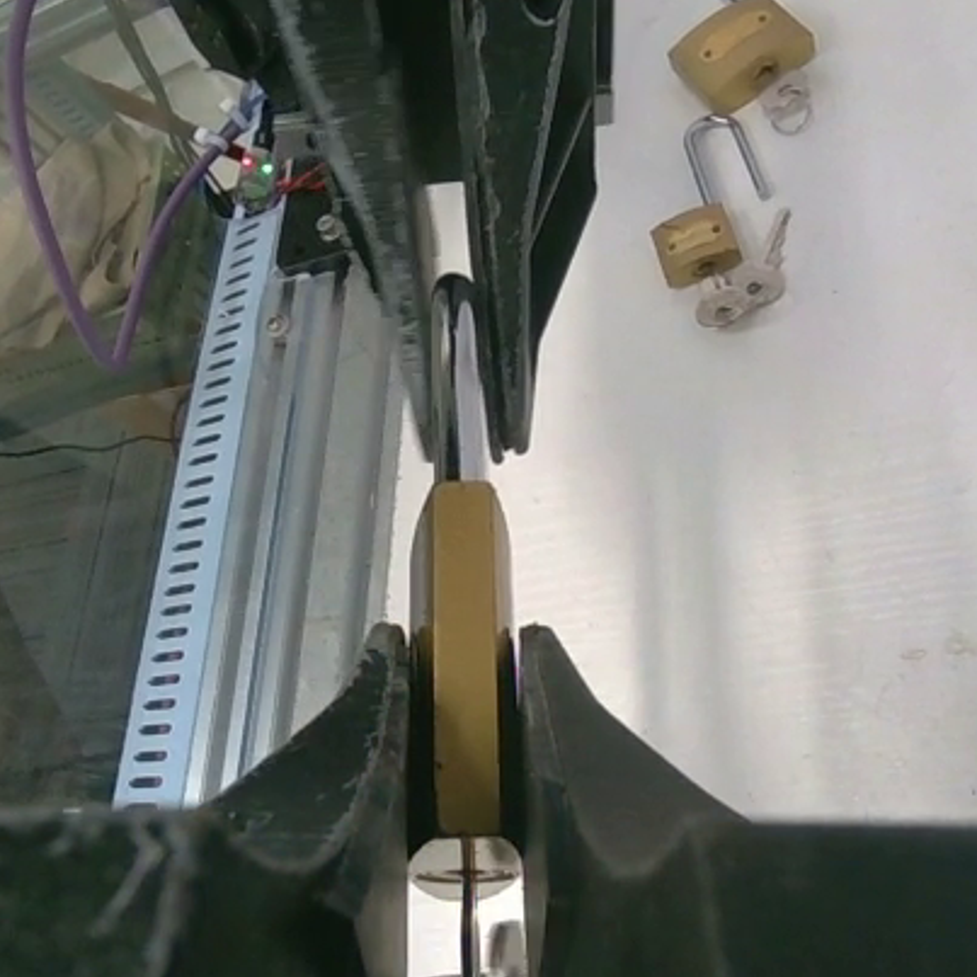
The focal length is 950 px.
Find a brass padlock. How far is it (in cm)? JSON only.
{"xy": [752, 44], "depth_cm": 38.7}
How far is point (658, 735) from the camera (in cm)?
31.1
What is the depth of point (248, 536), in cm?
42.5
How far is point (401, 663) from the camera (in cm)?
12.5
